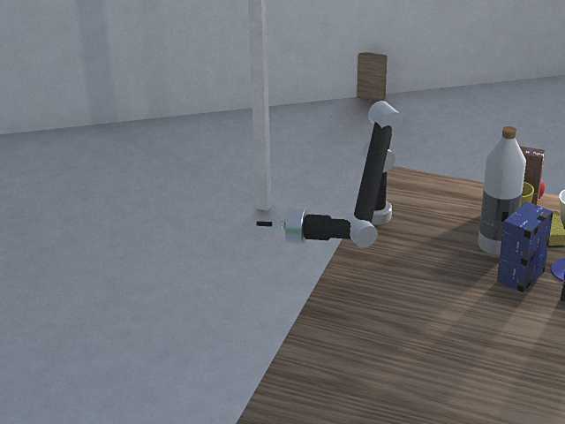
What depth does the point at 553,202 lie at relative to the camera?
272.0 cm

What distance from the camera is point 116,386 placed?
3546 mm

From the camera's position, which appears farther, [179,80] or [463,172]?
[179,80]

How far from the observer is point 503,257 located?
2.41 metres

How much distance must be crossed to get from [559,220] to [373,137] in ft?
1.62

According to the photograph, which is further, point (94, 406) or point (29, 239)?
point (29, 239)

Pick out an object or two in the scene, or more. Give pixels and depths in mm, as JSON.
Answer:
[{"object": "box", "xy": [524, 246], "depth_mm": 2357}]

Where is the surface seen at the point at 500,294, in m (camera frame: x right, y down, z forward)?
(0.486, 0.184, 2.417)

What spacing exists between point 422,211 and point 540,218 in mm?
394

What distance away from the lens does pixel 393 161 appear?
256.8 cm

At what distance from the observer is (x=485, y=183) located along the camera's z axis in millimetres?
2470

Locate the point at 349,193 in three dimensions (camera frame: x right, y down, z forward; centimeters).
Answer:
(27.5, -7.5, 448.1)

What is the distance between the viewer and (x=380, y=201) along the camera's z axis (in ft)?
8.63

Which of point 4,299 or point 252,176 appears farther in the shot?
point 252,176

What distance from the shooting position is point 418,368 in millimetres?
2220

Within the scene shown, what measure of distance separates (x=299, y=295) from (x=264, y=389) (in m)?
1.75

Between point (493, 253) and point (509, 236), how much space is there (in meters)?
0.17

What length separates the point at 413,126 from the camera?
4.94 meters
